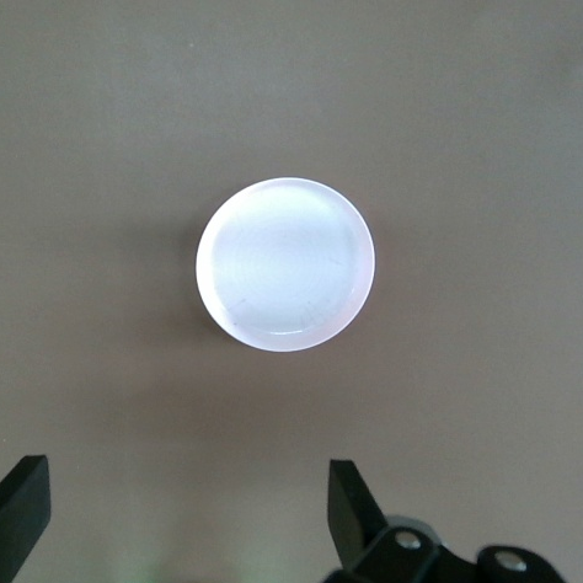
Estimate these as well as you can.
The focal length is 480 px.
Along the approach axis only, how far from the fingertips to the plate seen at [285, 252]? I'd say 348 mm.
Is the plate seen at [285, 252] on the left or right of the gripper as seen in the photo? Right.
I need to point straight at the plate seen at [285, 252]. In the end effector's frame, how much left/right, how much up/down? Move 79 mm right and 67 mm up.
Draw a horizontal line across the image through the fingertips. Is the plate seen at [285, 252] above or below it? The plate seen at [285, 252] appears above the fingertips in the image.
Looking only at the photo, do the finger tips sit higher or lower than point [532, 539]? The finger tips are higher in the photo.
